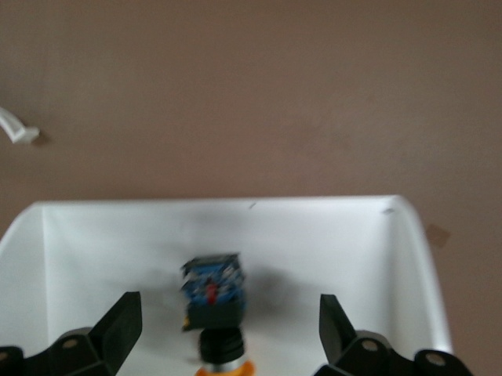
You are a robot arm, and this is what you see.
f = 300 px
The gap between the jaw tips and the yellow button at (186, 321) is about 3.4 inches.
